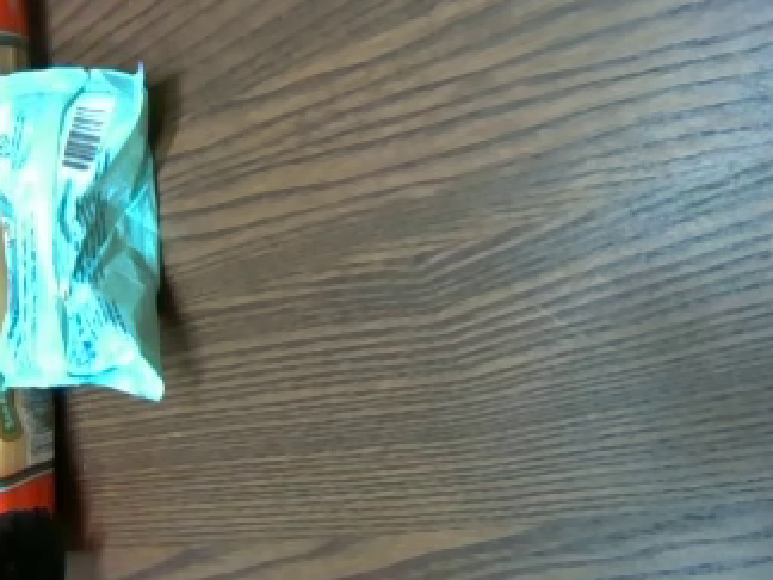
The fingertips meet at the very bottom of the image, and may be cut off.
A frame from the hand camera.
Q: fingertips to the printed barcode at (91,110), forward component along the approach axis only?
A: 20.7 centimeters ahead.
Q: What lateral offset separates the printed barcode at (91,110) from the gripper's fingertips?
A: 12.4 centimeters left, more or less.
